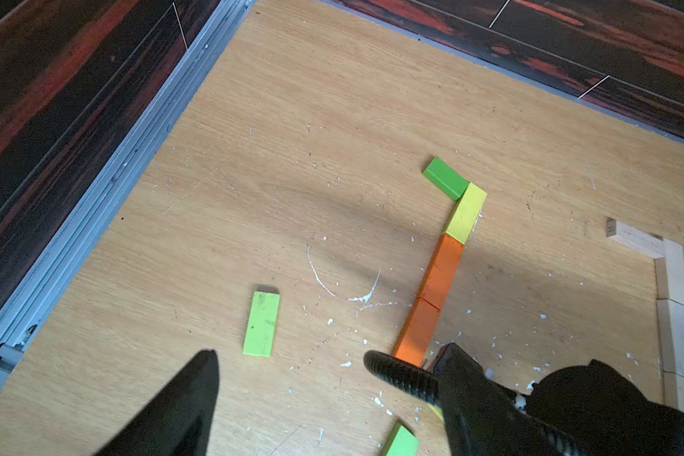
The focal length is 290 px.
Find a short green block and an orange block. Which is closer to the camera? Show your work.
Short green block: at (397, 440), depth ≈ 30.2 cm
Orange block: at (444, 266), depth ≈ 37.3 cm
Depths: 30.2 < 37.3
Closer: short green block
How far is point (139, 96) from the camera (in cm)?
41.8
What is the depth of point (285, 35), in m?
0.496
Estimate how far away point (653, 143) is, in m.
0.524
